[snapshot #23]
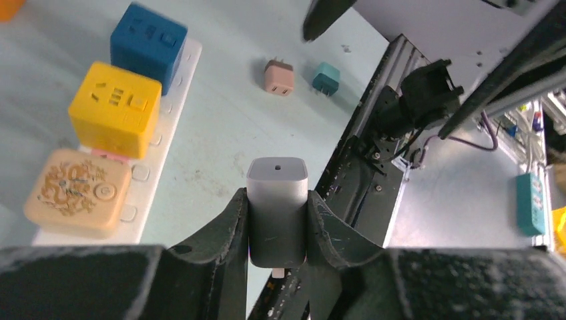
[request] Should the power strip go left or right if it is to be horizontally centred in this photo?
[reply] Right.
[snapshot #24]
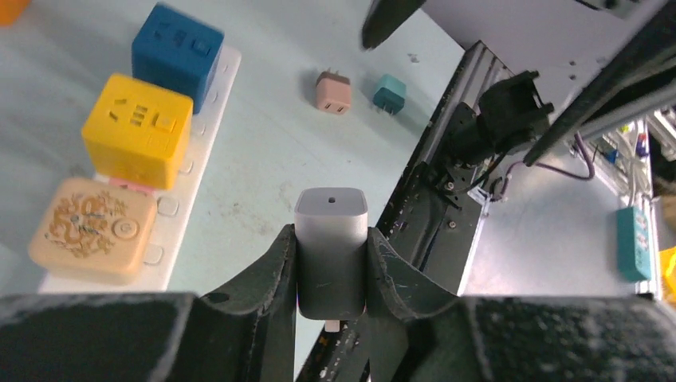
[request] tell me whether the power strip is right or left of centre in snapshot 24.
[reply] Left.
